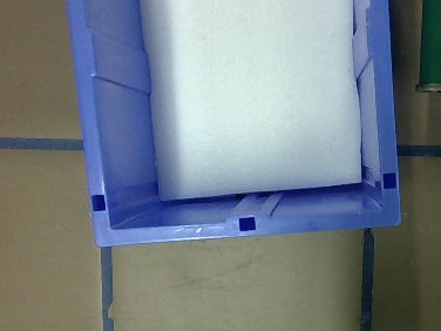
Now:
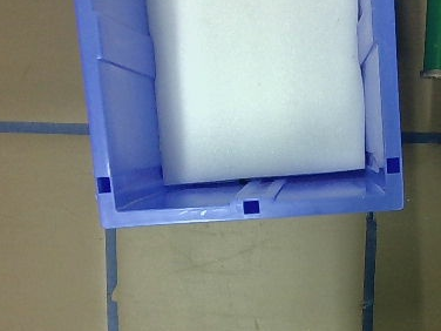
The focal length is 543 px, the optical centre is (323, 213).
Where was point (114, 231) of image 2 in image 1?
[109, 249]
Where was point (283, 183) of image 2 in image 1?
[279, 199]
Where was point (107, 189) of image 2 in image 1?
[101, 207]
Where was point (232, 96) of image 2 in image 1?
[228, 111]
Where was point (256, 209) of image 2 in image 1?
[252, 226]
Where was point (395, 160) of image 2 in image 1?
[392, 175]
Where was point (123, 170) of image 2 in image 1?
[118, 187]
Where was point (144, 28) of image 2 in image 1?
[139, 44]
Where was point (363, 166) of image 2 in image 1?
[359, 180]
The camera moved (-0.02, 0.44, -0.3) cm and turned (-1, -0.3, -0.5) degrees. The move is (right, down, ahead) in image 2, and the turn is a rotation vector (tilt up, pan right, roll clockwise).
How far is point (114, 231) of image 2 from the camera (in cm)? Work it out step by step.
Same point in image 1: (109, 249)
Lens distortion: small
Without the rotation = (109, 249) rotated by (1, 0.3, 0.5) degrees = (112, 238)
Parallax in y = 238 - 231 = 7 px, too small to triangulate
Depth ≈ 50.3 cm
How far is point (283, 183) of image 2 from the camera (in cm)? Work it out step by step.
Same point in image 1: (279, 199)
Lens distortion: small
Without the rotation = (279, 199) rotated by (1, 0.3, 0.5) degrees = (282, 189)
Parallax in y = 189 - 183 = 6 px, too small to triangulate
Depth ≈ 43.9 cm
